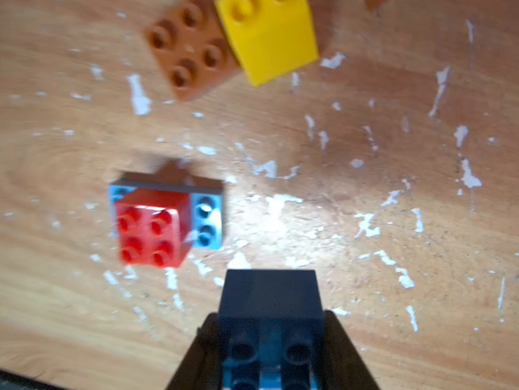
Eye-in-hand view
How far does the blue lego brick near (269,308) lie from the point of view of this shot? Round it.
3 inches.
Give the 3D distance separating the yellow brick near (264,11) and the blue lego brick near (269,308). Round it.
4 inches.
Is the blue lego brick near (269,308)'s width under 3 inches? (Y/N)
Y.
